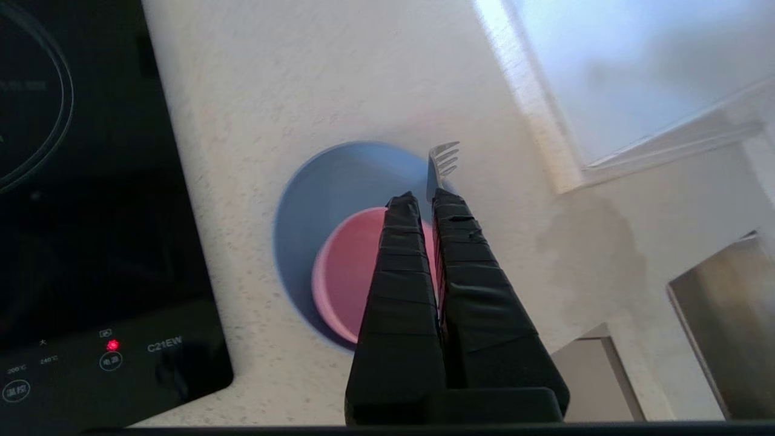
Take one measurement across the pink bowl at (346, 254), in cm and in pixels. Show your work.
Real size ≈ 8.6 cm
Edge pixels: (329, 326), (357, 213)
Apparent size = √((357 − 329)² + (326 − 213)²) = 116 px
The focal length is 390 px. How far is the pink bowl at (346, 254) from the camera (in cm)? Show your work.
Distance from the camera = focal length × real size ÷ apparent size = 390 × 8.6 ÷ 116 = 28.9 cm
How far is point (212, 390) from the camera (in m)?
0.276
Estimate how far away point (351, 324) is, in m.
0.284
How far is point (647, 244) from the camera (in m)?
0.555
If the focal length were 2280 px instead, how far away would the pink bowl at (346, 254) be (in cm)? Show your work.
Distance from the camera = focal length × real size ÷ apparent size = 2280 × 8.6 ÷ 116 = 169.0 cm
